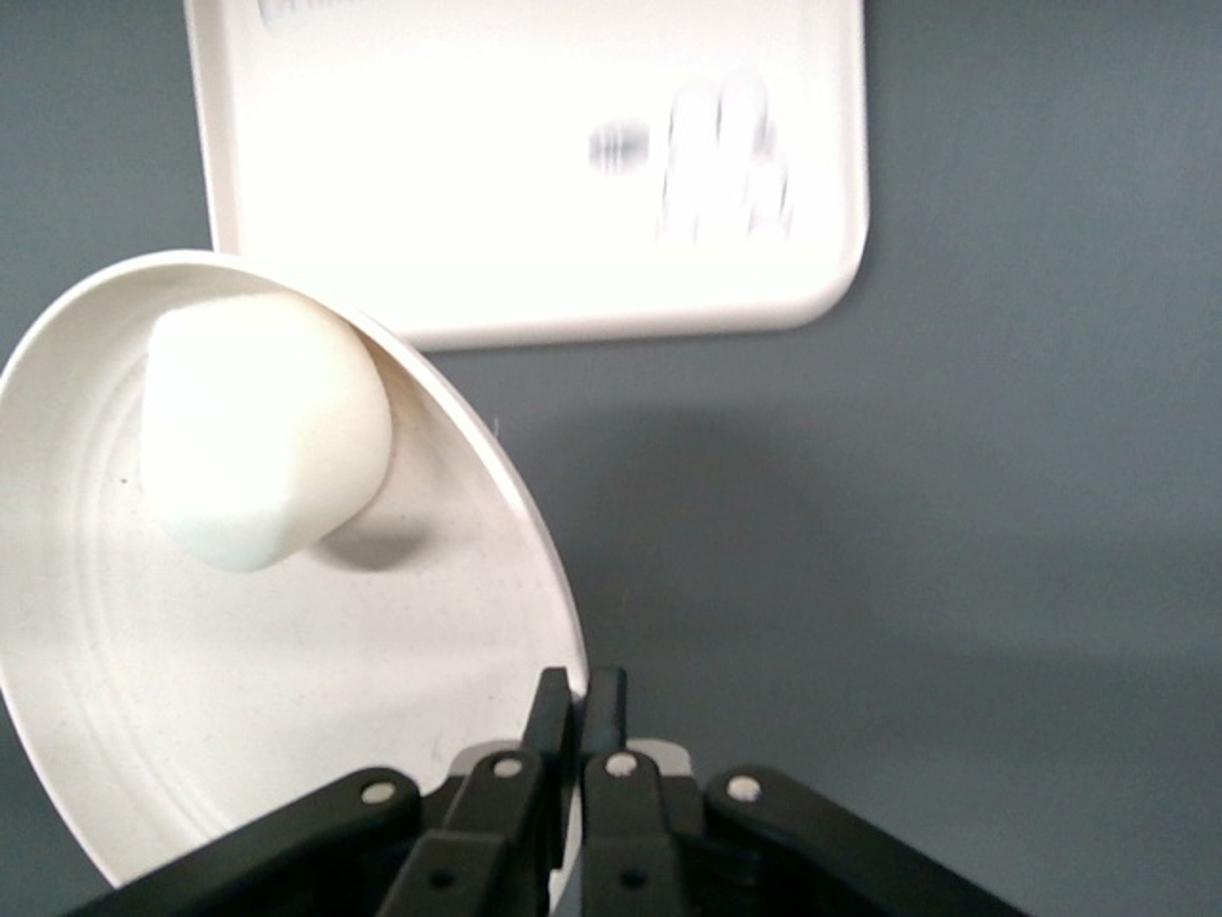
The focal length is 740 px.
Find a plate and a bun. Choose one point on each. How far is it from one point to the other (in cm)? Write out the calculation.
Plate: pixel (289, 633), depth ≈ 21.8 cm
Bun: pixel (264, 436), depth ≈ 17.7 cm
Offset across the image ≈ 5.8 cm
Depth offset = 21.8 − 17.7 = 4.1 cm
Straight-line distance = √(offset across the image² + depth offset²) = √(5.8² + 4.1²) = 7.1 cm
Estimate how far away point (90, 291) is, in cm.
18.4
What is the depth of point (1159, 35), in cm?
28.5
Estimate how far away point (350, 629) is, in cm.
21.0
